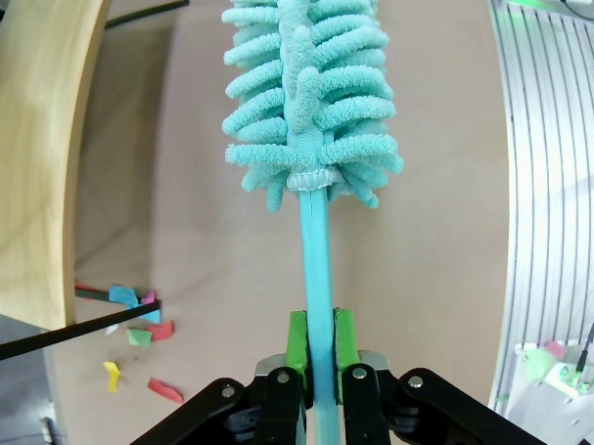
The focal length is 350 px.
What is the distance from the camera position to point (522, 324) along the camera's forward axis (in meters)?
0.452

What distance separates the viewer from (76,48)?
24.6cm

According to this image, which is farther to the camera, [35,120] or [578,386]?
[578,386]

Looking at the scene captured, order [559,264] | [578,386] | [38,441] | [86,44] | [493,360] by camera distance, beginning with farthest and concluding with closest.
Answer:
1. [38,441]
2. [559,264]
3. [578,386]
4. [493,360]
5. [86,44]

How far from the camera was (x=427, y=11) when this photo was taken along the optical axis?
358mm

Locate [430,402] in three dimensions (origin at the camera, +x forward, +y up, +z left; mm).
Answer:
(87, -51, -38)

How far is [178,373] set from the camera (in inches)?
15.27

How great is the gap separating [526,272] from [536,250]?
0.037 metres

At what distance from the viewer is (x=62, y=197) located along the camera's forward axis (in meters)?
0.240

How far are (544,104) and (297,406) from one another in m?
0.602

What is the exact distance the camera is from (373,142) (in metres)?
0.110

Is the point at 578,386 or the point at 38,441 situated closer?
the point at 578,386

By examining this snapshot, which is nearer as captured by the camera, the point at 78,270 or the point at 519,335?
the point at 78,270

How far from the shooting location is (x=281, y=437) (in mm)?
78

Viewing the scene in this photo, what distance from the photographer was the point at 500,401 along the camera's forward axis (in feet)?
1.475

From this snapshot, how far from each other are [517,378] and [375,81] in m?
0.539

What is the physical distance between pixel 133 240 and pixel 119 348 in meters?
0.145

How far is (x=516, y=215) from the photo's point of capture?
0.465m

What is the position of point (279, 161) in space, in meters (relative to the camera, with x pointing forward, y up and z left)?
(0.113, 0.019, 0.006)

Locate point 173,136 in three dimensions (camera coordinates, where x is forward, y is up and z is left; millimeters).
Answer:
(401, 104, 148)

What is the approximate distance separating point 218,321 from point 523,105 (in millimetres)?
547

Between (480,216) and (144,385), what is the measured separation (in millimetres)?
450

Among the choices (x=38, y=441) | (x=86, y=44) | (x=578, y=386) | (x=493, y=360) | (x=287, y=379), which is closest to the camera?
(x=287, y=379)
